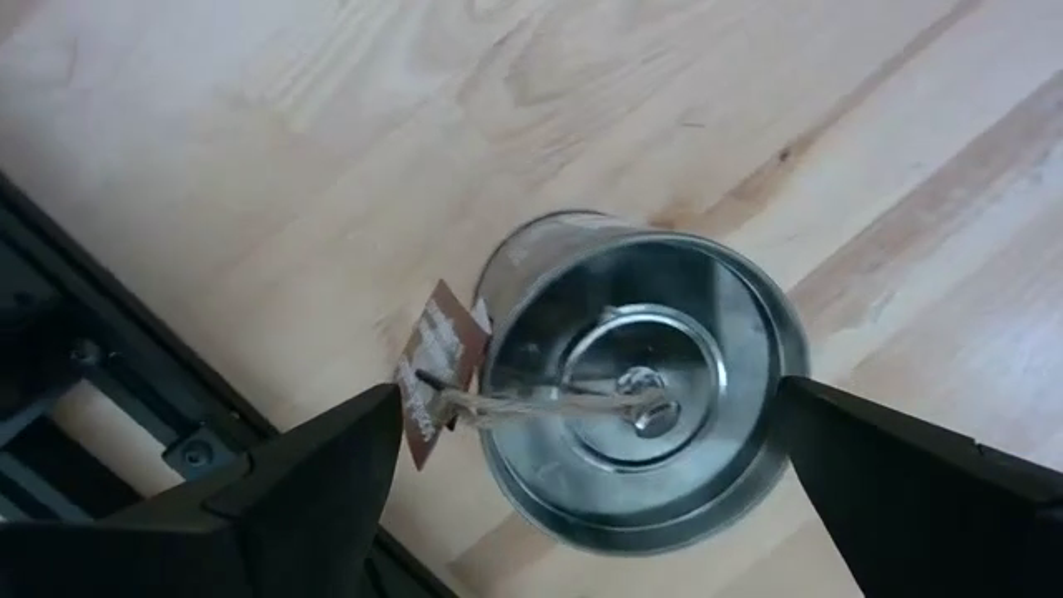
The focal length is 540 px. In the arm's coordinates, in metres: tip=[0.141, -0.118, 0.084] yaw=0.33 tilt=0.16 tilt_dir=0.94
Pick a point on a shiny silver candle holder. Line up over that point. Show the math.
Shiny silver candle holder: pixel (640, 399)
Where the gripper would land: (579, 386)
Offset right in the image ~ 0.013 m
Offset up in the image ~ -0.002 m
Image right, in the arm's axes = (cos(yaw), sin(yaw)) = (cos(0.33), sin(0.33)) = (0.946, 0.324)
Image up, in the arm's axes = (-sin(yaw), cos(yaw)) = (-0.324, 0.946)
Move = offset right * image right + offset up * image up = 0.013 * (0.946, 0.324) + (-0.002) * (-0.324, 0.946) = (0.013, 0.002) m
New position = tip + move = (0.141, -0.118) + (0.013, 0.002) = (0.154, -0.116) m
Distance to move = sqrt(0.013**2 + 0.002**2) = 0.013 m
Lined up before the move (within 0.02 m)? 0.013 < 0.02, so yes
